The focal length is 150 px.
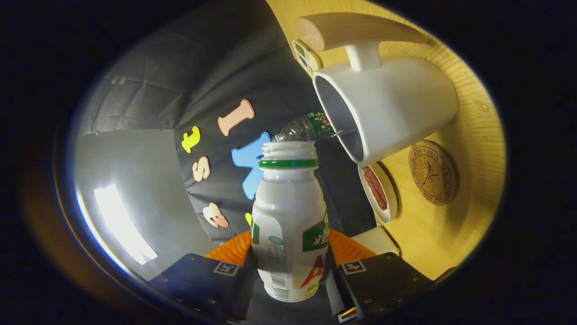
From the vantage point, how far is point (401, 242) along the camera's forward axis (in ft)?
0.748

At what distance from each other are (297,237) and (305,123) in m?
0.303

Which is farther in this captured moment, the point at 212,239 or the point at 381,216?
the point at 212,239

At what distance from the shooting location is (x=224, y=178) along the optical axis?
0.890 m

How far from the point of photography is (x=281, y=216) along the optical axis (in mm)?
80

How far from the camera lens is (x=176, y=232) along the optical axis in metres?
1.070

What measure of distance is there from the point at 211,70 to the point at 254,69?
0.887 feet

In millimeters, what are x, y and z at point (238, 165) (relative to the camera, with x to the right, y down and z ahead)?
(-330, -16, 852)

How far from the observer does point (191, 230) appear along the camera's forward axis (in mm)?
1069

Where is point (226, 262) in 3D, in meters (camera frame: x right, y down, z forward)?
(-0.039, 0.063, 0.063)

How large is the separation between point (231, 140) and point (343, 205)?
771 mm

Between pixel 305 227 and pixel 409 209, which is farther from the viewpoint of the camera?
pixel 409 209

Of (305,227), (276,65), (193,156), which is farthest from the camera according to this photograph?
(193,156)

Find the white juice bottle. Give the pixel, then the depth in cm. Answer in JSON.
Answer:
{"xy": [289, 225], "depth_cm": 7.9}

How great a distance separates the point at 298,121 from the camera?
342mm

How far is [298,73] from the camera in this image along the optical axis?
675mm

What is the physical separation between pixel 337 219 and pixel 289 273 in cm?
70.0

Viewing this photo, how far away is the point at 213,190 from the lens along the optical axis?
927mm

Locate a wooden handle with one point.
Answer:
[351,29]
